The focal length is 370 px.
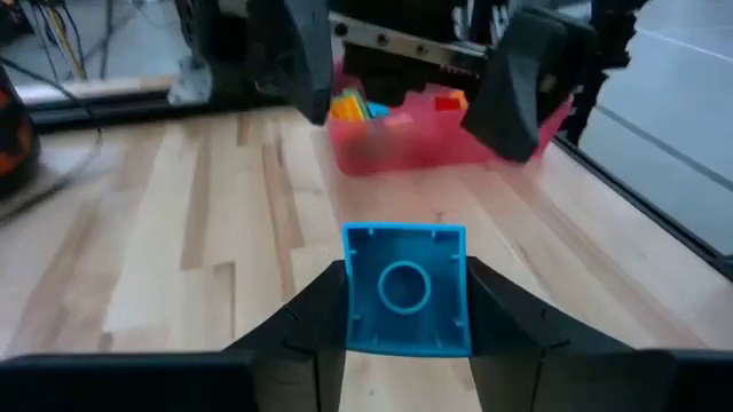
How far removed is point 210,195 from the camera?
0.360 metres

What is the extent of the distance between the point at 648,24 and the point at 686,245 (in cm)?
407.5

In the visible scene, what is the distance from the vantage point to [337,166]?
399 mm

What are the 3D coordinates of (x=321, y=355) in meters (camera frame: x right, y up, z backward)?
(-0.009, -0.026, -0.065)

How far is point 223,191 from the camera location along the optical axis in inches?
14.37

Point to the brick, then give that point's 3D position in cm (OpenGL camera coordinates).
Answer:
(407, 287), at (0.9, -1.8, -8.7)

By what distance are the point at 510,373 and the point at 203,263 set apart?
27.4 centimetres

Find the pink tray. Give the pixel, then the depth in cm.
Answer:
[435, 132], 36.3 cm

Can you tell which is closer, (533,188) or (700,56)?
(533,188)

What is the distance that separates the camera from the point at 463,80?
0.645ft

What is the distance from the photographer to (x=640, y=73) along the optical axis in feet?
9.225

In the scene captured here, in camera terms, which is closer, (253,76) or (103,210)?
(253,76)

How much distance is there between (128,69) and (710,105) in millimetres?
3932

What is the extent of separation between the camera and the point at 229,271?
0.287 meters

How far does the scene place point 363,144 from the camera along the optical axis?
35.9cm

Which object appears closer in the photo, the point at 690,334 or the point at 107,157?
the point at 690,334

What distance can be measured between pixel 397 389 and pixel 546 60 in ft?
0.631

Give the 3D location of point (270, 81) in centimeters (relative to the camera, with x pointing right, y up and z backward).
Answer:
(-4.3, 5.6, -16.1)

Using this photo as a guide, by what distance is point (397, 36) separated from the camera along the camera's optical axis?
17.2 cm
